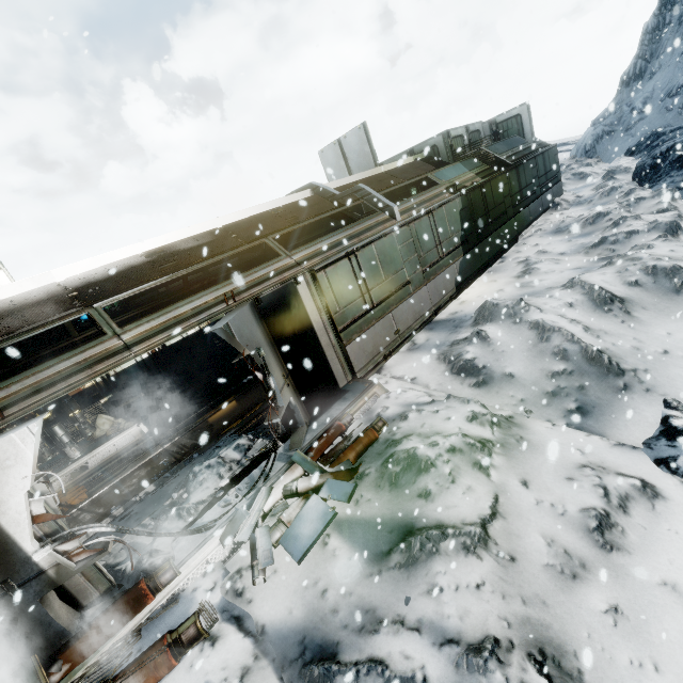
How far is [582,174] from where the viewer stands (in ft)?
71.1

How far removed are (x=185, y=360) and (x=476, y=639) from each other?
12.8m

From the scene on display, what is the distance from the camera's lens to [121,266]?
7.10 meters

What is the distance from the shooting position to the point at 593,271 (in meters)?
9.14

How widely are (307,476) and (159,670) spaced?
2.90 metres

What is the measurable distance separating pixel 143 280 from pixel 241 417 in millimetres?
4280

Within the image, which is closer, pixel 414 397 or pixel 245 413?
pixel 414 397

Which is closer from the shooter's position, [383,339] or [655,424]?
[655,424]

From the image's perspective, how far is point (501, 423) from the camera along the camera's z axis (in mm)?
5582

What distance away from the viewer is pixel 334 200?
10.5 metres

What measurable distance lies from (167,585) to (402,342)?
6834 mm

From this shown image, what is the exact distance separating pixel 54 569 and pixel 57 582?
0.58 ft

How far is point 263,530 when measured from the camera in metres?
4.78

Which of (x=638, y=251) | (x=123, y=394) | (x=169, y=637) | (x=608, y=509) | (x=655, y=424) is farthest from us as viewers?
(x=123, y=394)

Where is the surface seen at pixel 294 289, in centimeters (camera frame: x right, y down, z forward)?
(-96, -105, 691)

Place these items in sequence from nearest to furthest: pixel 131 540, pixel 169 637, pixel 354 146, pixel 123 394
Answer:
pixel 169 637, pixel 131 540, pixel 123 394, pixel 354 146

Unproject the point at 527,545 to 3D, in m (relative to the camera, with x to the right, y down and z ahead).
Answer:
(2.12, 2.33, 3.89)

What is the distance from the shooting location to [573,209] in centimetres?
1638

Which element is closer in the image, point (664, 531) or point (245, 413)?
point (664, 531)

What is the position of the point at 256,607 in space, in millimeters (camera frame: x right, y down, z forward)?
(-1049, 3292, 4223)

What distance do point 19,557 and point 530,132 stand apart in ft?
70.9

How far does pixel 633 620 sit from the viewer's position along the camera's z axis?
335 cm

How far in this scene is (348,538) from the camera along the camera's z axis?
15.2 ft
